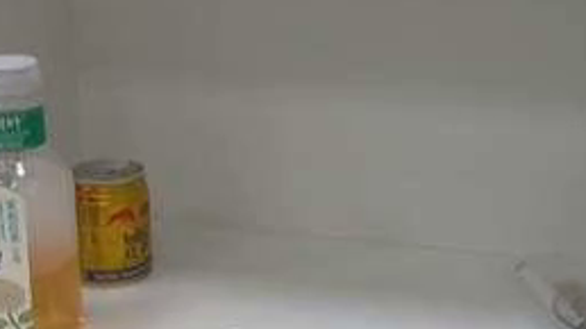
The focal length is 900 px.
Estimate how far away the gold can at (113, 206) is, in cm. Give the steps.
Physical size ≈ 9.5 cm
Edge pixels: (110, 161), (118, 279)
Size in pixels = √((118 - 110)² + (279 - 161)²) = 118 px
Depth = focal length × physical size / size in pixels = 900 × 9.5 / 118 = 72.5 cm
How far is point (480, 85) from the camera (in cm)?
76.9
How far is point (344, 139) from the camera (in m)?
0.805
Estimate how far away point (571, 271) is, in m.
0.774
